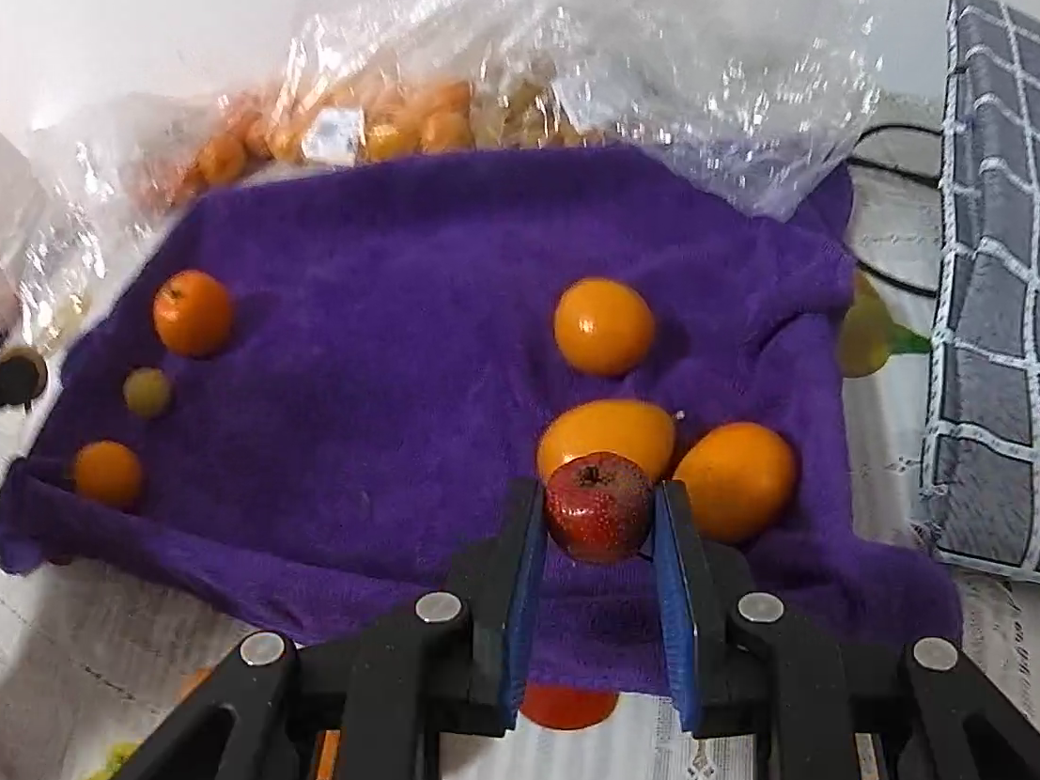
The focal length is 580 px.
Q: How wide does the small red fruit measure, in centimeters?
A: 2.0
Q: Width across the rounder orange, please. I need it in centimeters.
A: 3.5
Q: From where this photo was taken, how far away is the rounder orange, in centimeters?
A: 19.1
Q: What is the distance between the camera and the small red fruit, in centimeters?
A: 10.4
